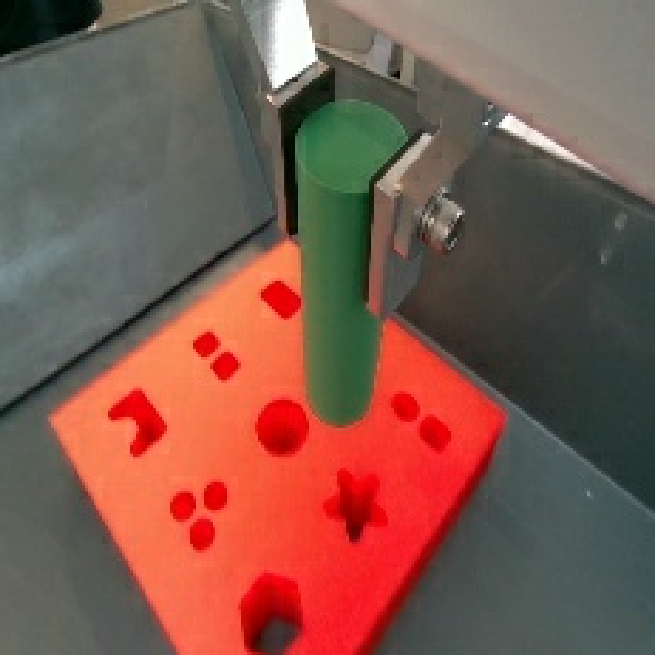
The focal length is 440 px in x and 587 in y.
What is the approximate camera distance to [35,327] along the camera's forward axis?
377mm

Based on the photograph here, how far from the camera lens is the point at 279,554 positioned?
0.828 feet

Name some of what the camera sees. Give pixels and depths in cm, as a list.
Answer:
- board (250,517): 26.4 cm
- peg (344,290): 13.5 cm

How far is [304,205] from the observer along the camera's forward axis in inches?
4.91

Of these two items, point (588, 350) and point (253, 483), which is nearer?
point (253, 483)

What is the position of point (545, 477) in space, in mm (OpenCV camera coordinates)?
(169, 87, 341)

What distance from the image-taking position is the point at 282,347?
1.123 ft

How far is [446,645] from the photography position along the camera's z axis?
10.77 inches

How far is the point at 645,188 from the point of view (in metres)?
0.06

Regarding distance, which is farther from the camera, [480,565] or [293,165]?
[480,565]

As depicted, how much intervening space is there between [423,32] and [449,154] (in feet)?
0.11

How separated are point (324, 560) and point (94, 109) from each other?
39.0cm

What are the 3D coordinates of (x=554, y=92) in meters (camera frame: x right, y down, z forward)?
(0.034, -0.026, 0.066)

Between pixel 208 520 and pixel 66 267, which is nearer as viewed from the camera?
pixel 208 520

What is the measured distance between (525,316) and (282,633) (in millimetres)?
255

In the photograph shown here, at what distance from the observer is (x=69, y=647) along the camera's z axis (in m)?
0.27

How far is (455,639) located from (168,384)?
233mm

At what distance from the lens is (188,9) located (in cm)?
49.7
